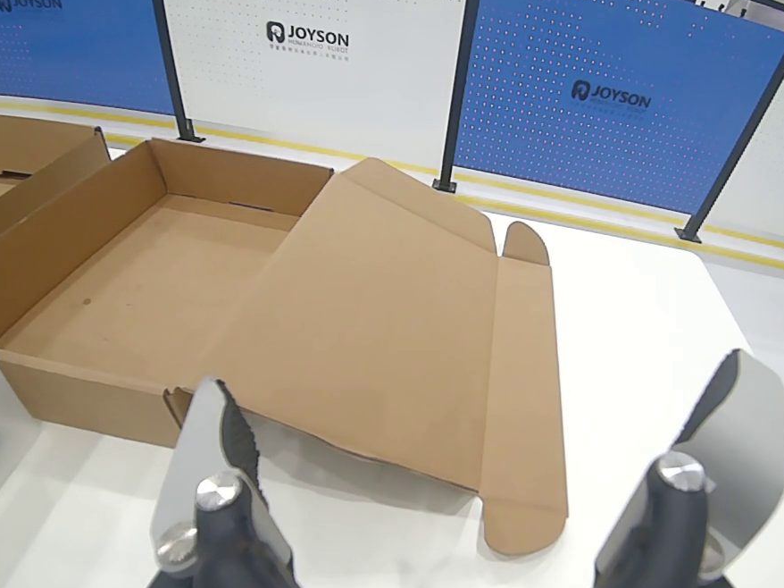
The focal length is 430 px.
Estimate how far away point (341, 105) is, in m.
2.233
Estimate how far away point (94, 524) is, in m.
0.250
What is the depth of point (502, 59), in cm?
201.8
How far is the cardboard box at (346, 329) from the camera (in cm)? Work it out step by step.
Physical size ≈ 48.4 cm
Edges: (8, 230), (558, 391)
Apparent size = √((558 − 8)² + (391 − 230)²) = 573 px
Distance from the camera = focal length × physical size ÷ apparent size = 430 × 48.4 ÷ 573 = 36.3 cm
